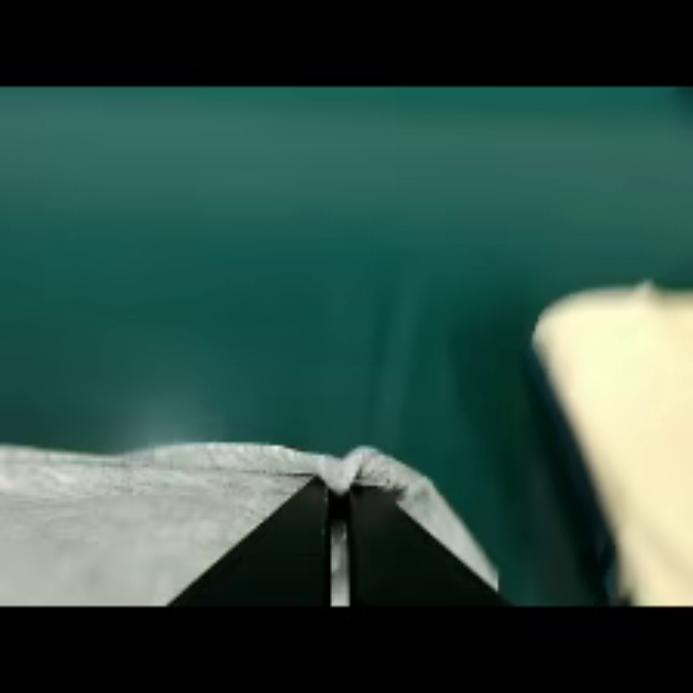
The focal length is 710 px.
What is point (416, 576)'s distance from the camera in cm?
11.2

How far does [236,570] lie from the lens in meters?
0.12

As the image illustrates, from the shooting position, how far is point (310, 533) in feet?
0.42

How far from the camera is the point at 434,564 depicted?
117 millimetres

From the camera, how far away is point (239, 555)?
4.76 inches
